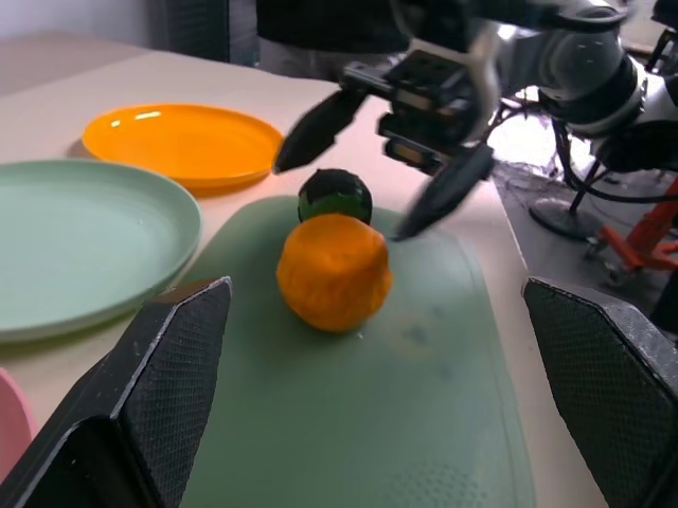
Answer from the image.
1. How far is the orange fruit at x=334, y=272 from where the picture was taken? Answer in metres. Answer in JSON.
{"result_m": 0.223}
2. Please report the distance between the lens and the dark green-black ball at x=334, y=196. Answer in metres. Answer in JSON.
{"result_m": 0.298}
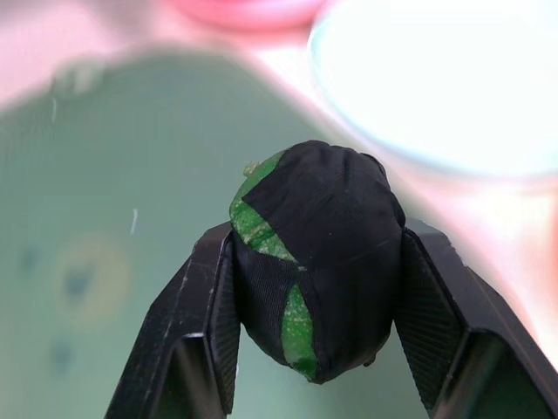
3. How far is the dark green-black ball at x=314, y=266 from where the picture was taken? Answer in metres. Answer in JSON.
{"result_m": 0.066}
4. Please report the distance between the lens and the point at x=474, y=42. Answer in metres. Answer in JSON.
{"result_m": 0.252}
